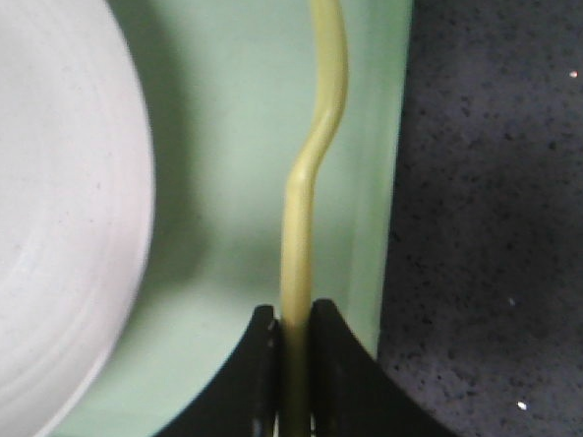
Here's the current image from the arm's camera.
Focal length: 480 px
Compute the depth difference, the spot at pixel (307, 114) minus the spot at pixel (245, 374). [cm] Reply in plain English. -> It's 7.6 centimetres farther away.
Find the distance between the spot at pixel (178, 141) and the camera. [cm] Reply in plain English. -> Looks like 16.0 centimetres.
Give an estimate of the distance between the spot at pixel (543, 188) and the spot at pixel (178, 141). [cm] Reply in plain English. -> approx 12.2 centimetres
I'm wondering how far the spot at pixel (403, 275) is from the spot at pixel (67, 88). [cm] Reply in plain English. -> They're about 12.6 centimetres apart.
